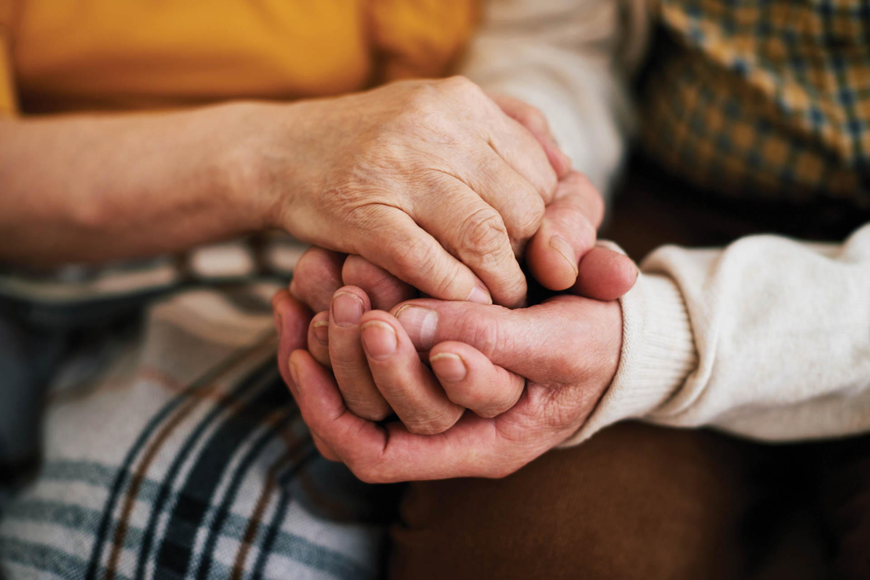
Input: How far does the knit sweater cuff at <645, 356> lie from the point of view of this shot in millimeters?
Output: 249 millimeters
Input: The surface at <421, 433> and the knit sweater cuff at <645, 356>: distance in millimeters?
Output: 95 millimeters
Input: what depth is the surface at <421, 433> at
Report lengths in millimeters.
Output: 240 millimeters
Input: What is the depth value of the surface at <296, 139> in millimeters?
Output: 288 millimeters
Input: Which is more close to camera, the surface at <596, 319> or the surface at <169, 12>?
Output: The surface at <596, 319>
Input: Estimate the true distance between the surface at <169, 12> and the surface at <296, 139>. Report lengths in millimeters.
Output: 149 millimeters
